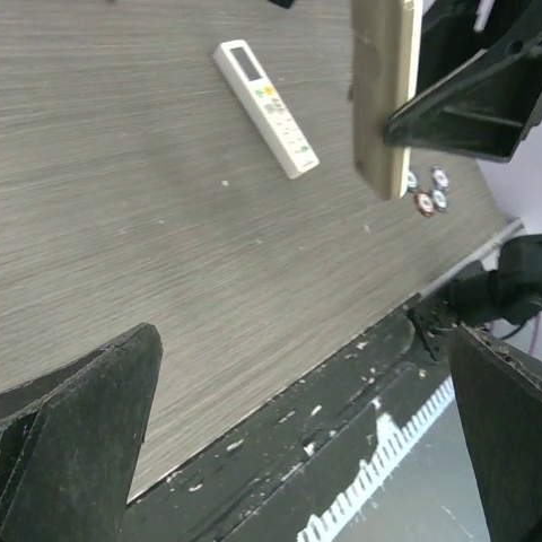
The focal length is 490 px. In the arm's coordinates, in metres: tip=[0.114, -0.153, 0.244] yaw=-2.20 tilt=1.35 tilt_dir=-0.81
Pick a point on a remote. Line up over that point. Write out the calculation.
Remote: at (239, 67)
Spot straight below the gripper: (79, 413)
Offset right in the image ~ 0.082 m
Offset up in the image ~ 0.341 m
Image right, in the arm's axes = (cos(yaw), sin(yaw)) = (cos(-2.20), sin(-2.20)) = (-0.589, -0.808)
Image up, in the arm's axes = (-sin(yaw), cos(yaw)) = (0.808, -0.589)
Move = offset right * image right + offset up * image up = 0.082 * (-0.589, -0.808) + 0.341 * (0.808, -0.589) = (0.227, -0.267) m
Goal = tip + move = (0.114, -0.153) + (0.227, -0.267) = (0.341, -0.420) m
Distance to move = sqrt(0.227**2 + (-0.267)**2) = 0.350 m
Already lined up (within 0.02 m)? 0.350 >= 0.02, so no
